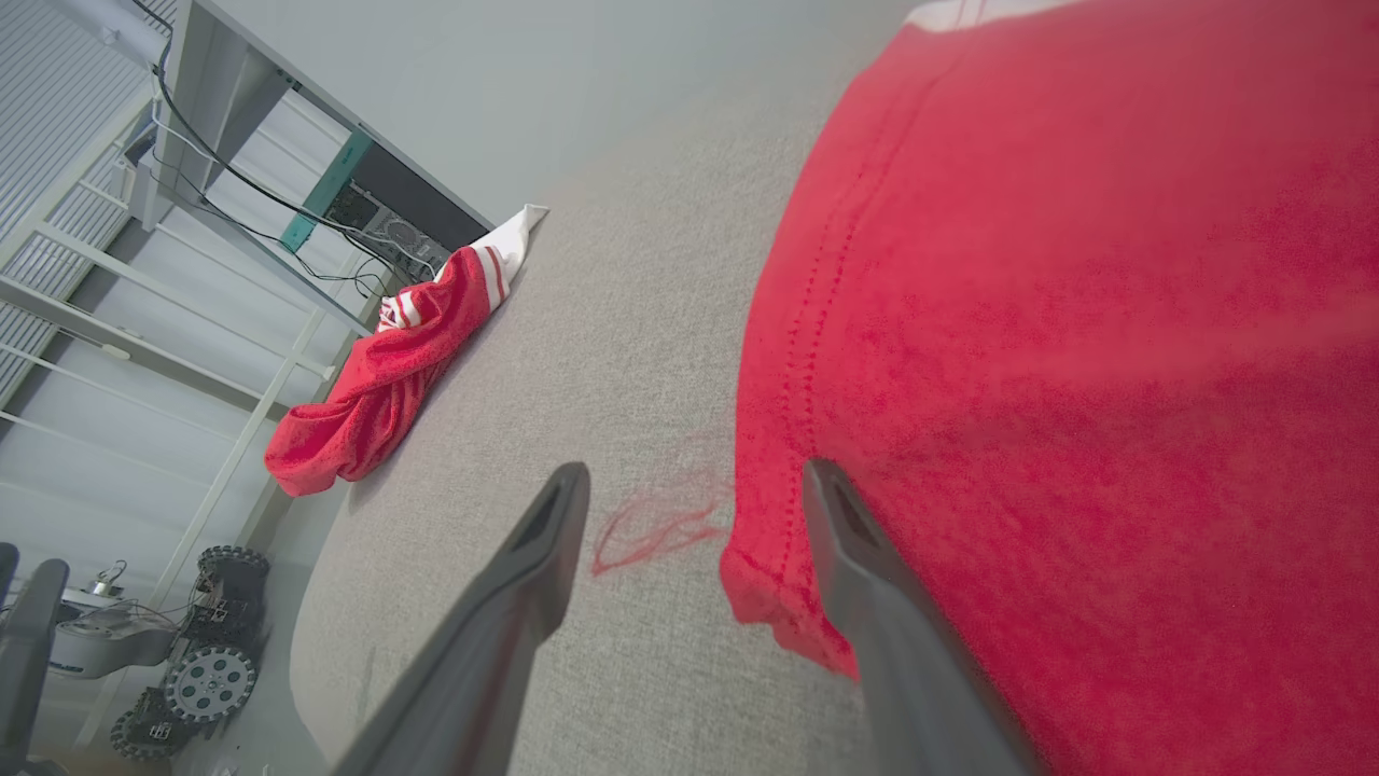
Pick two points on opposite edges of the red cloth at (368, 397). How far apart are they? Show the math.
True size ≈ 22.4 cm
Edge pixels: (287, 493), (493, 252)
Apparent size = √((493 − 287)² + (493 − 252)²) = 317 px
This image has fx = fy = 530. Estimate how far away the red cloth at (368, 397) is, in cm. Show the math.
Depth = focal length × true size ÷ apparent size = 530 × 22.4 ÷ 317 = 37.5 cm
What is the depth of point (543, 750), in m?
0.164
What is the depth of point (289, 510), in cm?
181.2
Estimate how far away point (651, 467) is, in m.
0.184
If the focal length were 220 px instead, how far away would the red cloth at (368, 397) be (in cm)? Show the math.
Depth = focal length × true size ÷ apparent size = 220 × 22.4 ÷ 317 = 15.5 cm
